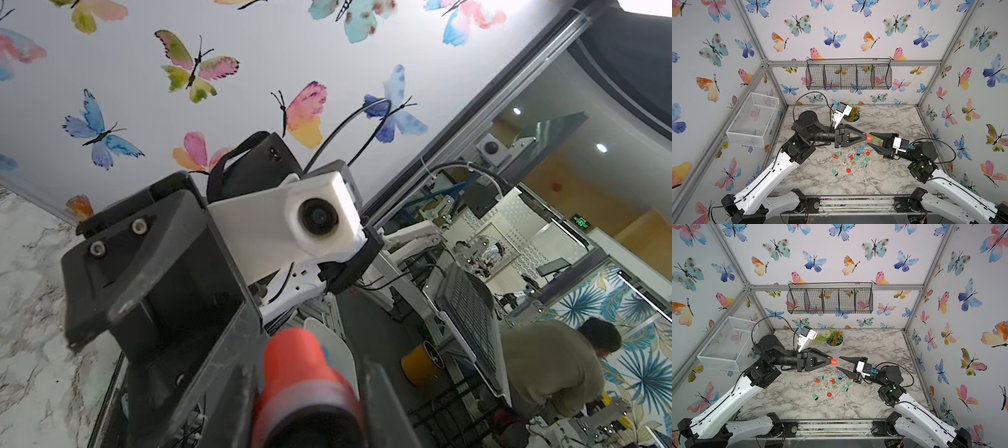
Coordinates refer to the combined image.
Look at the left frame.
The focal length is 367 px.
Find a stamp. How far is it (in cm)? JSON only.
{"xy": [307, 396], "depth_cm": 7.7}
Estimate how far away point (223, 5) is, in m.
0.61
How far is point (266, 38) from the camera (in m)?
0.64
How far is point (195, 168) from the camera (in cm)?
73.8
